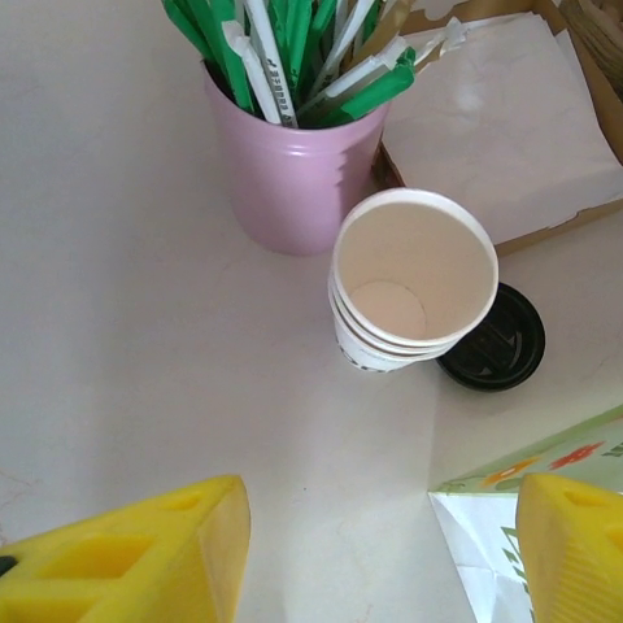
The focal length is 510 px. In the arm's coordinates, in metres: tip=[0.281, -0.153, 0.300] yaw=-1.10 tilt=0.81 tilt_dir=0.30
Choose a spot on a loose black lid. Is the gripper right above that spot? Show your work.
Loose black lid: pixel (493, 340)
Where the gripper would land: (311, 495)
Gap right in the image: about 0.139 m
Gap up in the image: about 0.116 m
Image right, in the arm's axes = (cos(yaw), sin(yaw)) = (cos(-1.10), sin(-1.10)) = (0.454, -0.891)
Image up, in the arm's axes = (-sin(yaw), cos(yaw)) = (0.891, 0.454)
Move = gap right * image right + gap up * image up = 0.139 * (0.454, -0.891) + 0.116 * (0.891, 0.454) = (0.166, -0.071) m
Target = tip + move = (0.281, -0.153) + (0.166, -0.071) = (0.447, -0.224) m
Length of the move = sqrt(0.166^2 + (-0.071)^2) = 0.181 m
Lined up (within 0.02 m)? 0.181 >= 0.02, so no
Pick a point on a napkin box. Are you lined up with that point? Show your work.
Napkin box: pixel (504, 117)
Where the gripper would land: (311, 495)
Gap right in the image: about 0.154 m
Gap up in the image: about 0.311 m
Image right, in the arm's axes = (cos(yaw), sin(yaw)) = (cos(-1.10), sin(-1.10)) = (0.454, -0.891)
Image up, in the arm's axes = (-sin(yaw), cos(yaw)) = (0.891, 0.454)
Move = gap right * image right + gap up * image up = 0.154 * (0.454, -0.891) + 0.311 * (0.891, 0.454) = (0.347, 0.004) m
Target = tip + move = (0.281, -0.153) + (0.347, 0.004) = (0.628, -0.149) m
Length of the move = sqrt(0.347^2 + 0.004^2) = 0.347 m
Lined up (within 0.02 m)? 0.347 >= 0.02, so no
